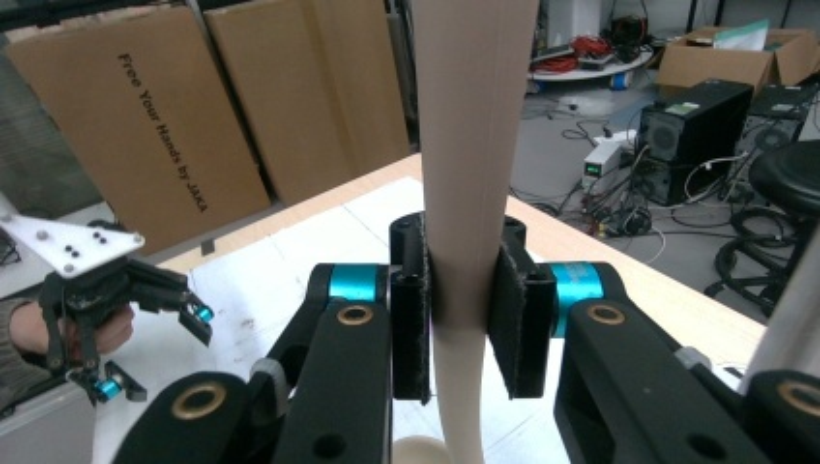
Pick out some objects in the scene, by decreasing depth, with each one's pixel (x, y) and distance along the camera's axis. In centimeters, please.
- cardboard box: [689, 60], 230.0 cm
- cardboard box: [316, 82], 190.7 cm
- cardboard box: [142, 105], 167.4 cm
- black speaker: [679, 134], 144.1 cm
- black speaker: [778, 115], 136.4 cm
- black stool: [790, 176], 90.7 cm
- white paper sheet: [254, 292], 55.5 cm

